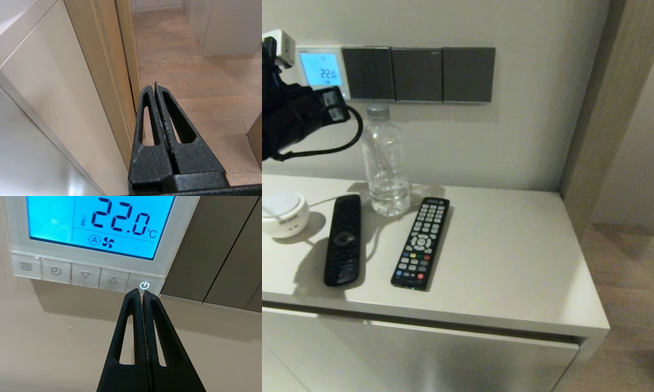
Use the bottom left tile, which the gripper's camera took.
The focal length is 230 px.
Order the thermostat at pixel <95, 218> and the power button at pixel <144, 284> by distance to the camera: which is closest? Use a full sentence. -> The thermostat at pixel <95, 218> and the power button at pixel <144, 284> differ in depth, and the closer of them is the thermostat.
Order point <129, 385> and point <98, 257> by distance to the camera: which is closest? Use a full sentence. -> Point <129, 385> and point <98, 257> differ in depth, and the closer of them is point <129, 385>.
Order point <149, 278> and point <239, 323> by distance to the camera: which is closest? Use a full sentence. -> Point <149, 278> and point <239, 323> differ in depth, and the closer of them is point <149, 278>.
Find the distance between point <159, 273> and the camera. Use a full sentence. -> The image puts point <159, 273> at a depth of 12.7 cm.
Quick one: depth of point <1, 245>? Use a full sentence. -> The range from the camera to point <1, 245> is 13.1 cm.
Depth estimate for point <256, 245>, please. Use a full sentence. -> The range from the camera to point <256, 245> is 12.1 cm.
